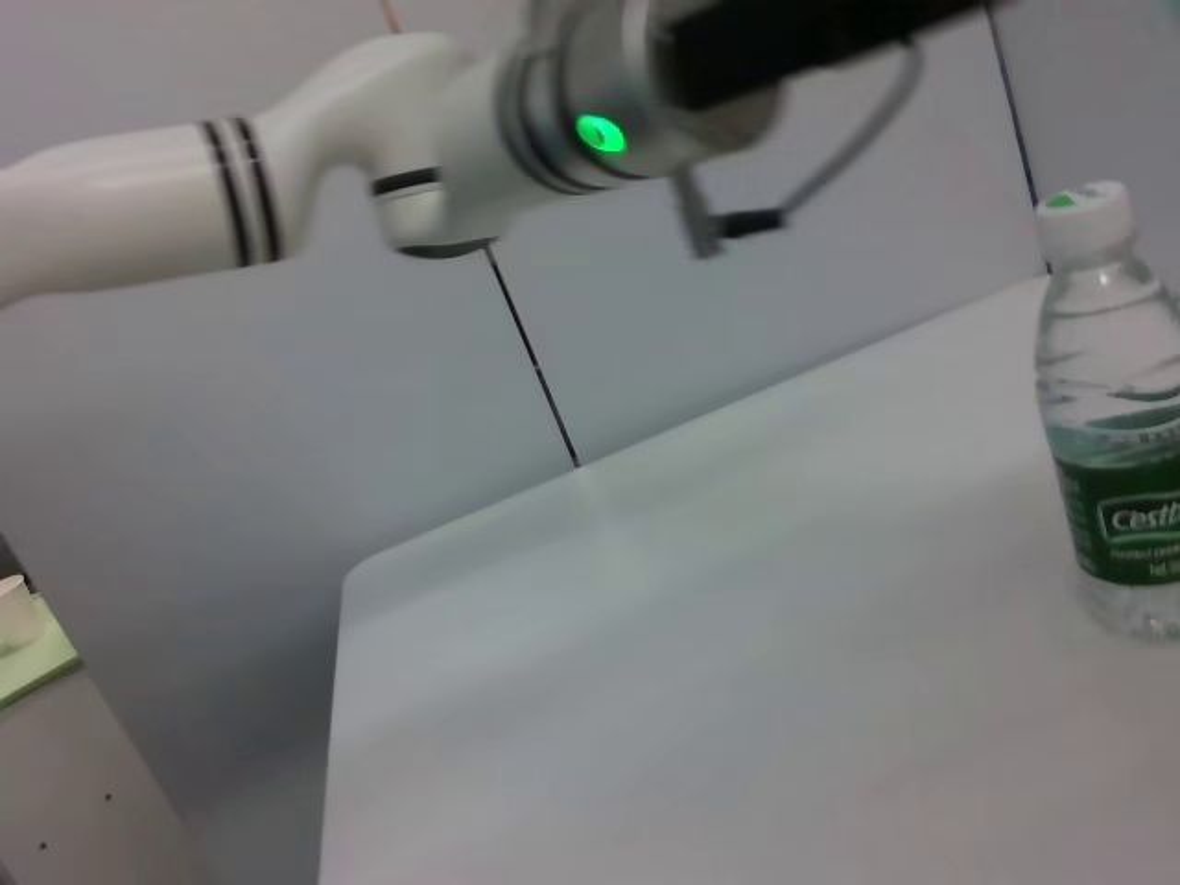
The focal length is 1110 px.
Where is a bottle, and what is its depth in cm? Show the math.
Position in the image: (1116, 434)
Endpoints: (1107, 181), (1107, 627)
Apparent size = 627 − 181 = 446 px
True size ≈ 18.1 cm
Depth = focal length × true size / apparent size = 1110 × 18.1 / 446 = 45.0 cm
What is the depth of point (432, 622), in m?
0.71
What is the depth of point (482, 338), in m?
0.84
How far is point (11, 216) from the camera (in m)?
0.47
